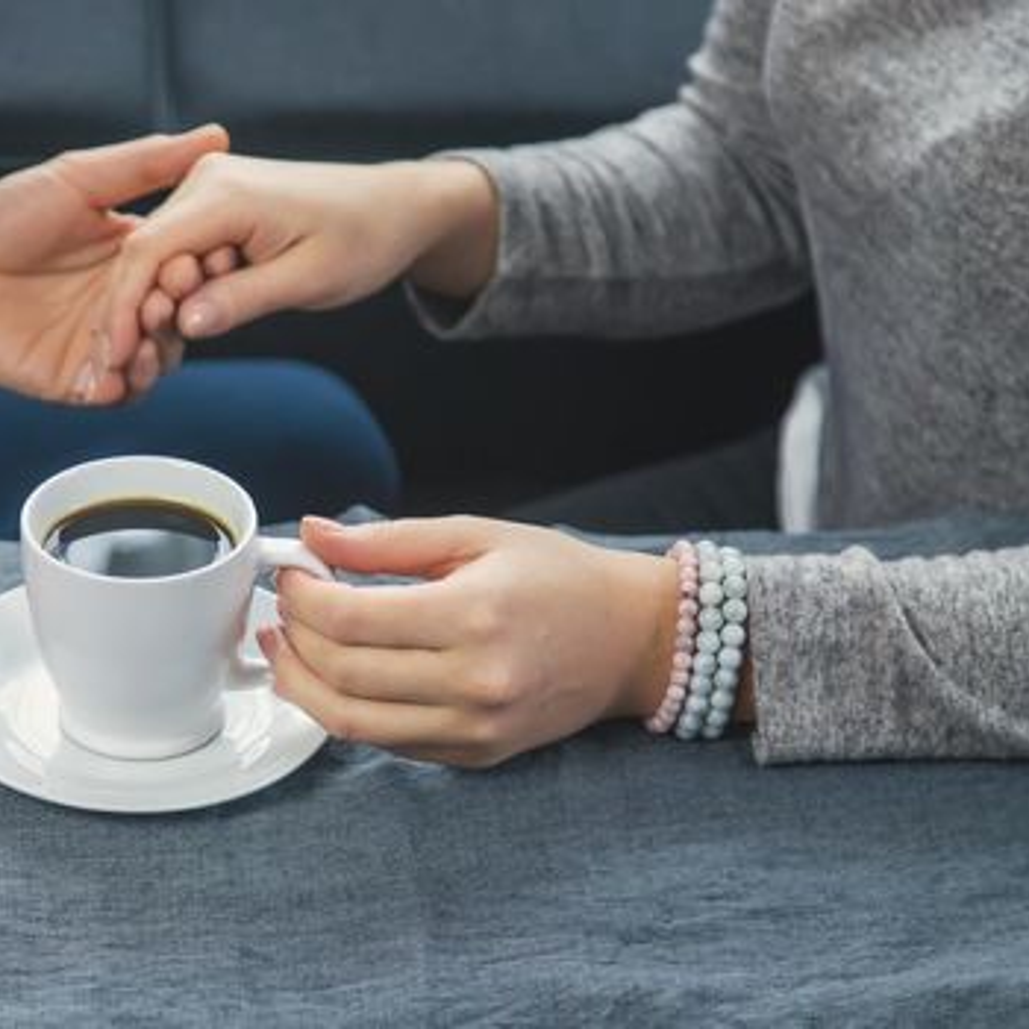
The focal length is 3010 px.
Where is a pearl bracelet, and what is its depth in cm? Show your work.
Location: (704, 642)
Edges: (692, 739), (715, 548)
Size in the image = sqrt((715 - 692)^2 + (739 - 548)^2) = 192 px
Actual size: about 6.9 cm
Distance = focal length * actual size / size in the image = 3010 * 6.9 / 192 = 108.2 cm
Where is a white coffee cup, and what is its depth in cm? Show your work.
Location: (148, 624)
Edges: (139, 757), (157, 460)
Size in the image = sqrt((157 - 139)^2 + (757 - 460)^2) = 298 px
Actual size: about 10.5 cm
Distance = focal length * actual size / size in the image = 3010 * 10.5 / 298 = 106.1 cm
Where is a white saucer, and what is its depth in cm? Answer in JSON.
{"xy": [80, 774], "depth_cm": 106.7}
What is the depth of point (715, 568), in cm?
109.1
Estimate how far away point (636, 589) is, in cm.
109.8
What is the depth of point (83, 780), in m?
1.062
